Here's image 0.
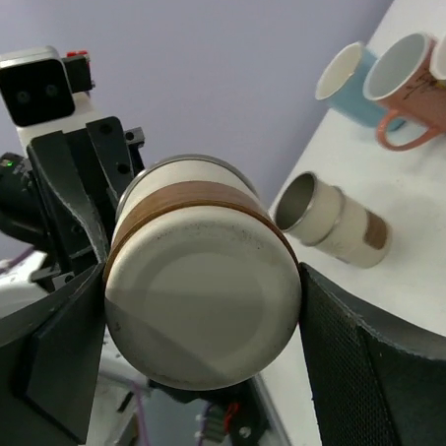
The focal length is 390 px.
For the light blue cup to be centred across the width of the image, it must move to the left.
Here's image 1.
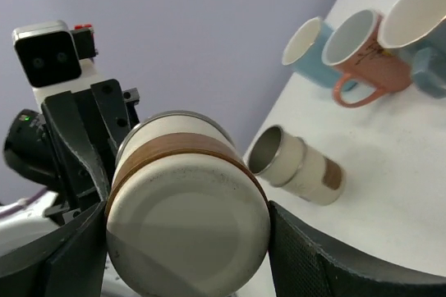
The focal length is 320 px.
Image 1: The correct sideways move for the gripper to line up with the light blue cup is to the right.
